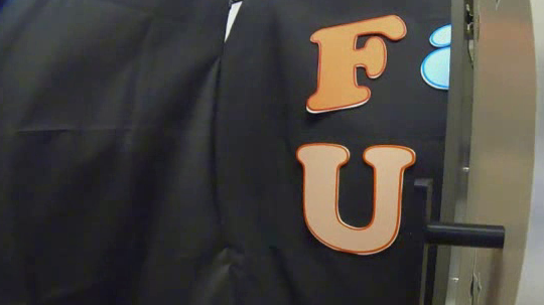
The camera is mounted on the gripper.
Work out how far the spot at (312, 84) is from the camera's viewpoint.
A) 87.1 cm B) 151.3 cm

A) 87.1 cm

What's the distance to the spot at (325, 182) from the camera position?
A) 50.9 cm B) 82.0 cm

B) 82.0 cm

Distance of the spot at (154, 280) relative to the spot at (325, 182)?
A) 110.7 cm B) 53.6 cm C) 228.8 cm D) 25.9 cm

B) 53.6 cm

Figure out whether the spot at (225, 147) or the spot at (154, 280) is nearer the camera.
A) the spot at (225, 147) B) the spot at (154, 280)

B) the spot at (154, 280)

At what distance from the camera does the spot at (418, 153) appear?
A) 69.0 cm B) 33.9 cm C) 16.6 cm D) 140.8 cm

A) 69.0 cm

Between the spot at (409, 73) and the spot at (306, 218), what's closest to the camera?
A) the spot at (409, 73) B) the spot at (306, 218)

A) the spot at (409, 73)

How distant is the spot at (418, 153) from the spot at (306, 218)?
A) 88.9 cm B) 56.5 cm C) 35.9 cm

C) 35.9 cm

